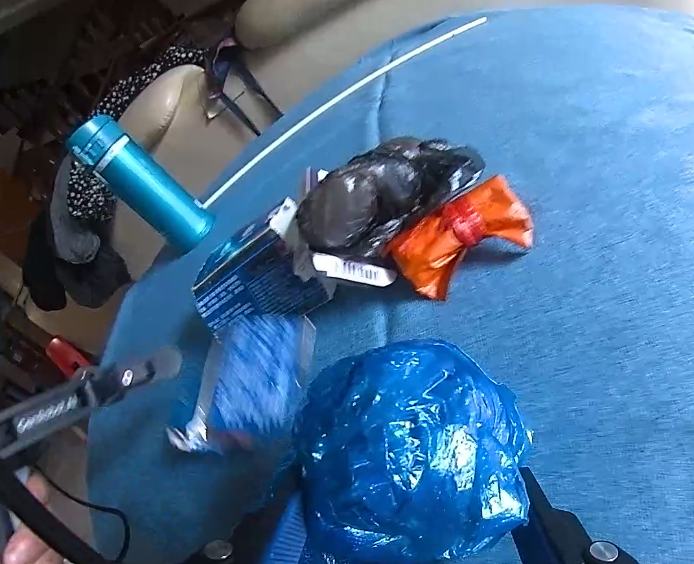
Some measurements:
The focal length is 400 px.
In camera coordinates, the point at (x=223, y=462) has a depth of 20.9 centimetres.
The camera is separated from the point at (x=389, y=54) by 60.1 centimetres.
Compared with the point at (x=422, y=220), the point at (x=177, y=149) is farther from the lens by 65.2 centimetres.
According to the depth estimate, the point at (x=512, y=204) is 17.9 centimetres from the camera.
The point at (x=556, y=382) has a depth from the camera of 13.1 centimetres.
